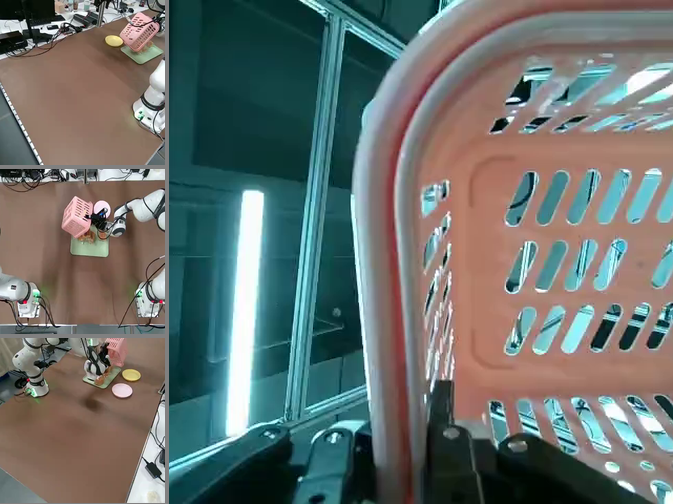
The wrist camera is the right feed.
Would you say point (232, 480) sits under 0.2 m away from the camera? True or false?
true
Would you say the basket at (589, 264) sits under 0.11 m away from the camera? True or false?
false
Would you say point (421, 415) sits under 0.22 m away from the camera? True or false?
true
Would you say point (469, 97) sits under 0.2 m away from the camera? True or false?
true
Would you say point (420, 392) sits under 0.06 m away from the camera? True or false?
false
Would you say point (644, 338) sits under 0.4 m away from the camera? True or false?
true
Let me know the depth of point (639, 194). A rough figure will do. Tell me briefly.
The camera is separated from point (639, 194) by 0.22 m.
